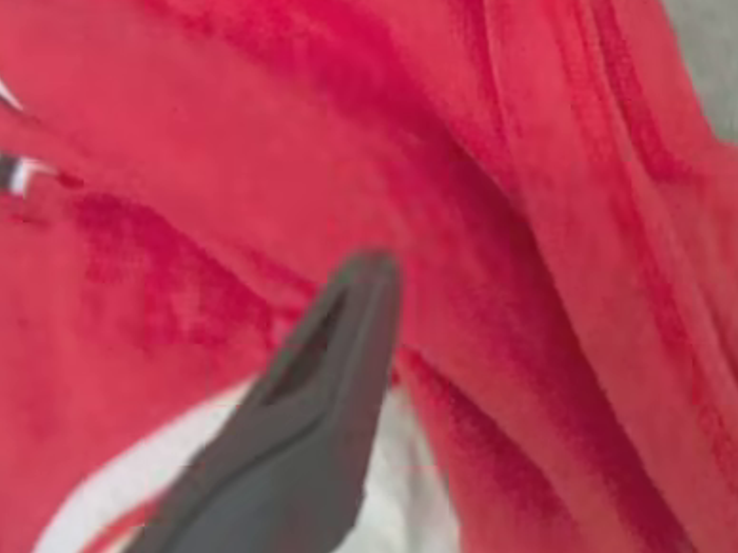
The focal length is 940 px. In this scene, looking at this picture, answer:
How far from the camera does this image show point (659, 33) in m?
0.160

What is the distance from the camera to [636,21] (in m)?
0.160

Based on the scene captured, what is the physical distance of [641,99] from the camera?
0.156m

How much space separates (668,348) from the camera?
148 millimetres

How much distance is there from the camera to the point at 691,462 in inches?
5.87

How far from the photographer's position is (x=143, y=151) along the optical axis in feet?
0.568

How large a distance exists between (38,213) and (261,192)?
5.2 cm

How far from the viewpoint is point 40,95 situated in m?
0.175

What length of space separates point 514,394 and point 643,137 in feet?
0.157

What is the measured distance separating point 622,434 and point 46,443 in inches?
4.20

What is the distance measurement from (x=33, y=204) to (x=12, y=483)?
0.051m

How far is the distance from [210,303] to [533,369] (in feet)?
0.205

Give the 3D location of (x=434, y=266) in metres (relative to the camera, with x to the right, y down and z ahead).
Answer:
(0.011, -0.001, 0.162)

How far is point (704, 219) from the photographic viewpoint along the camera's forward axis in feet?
0.502

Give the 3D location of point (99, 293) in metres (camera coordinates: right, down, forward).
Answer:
(-0.049, 0.002, 0.193)

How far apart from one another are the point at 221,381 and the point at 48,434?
0.115ft

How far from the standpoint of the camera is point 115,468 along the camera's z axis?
189mm

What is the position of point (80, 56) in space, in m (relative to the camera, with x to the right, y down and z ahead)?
(-0.050, -0.039, 0.173)
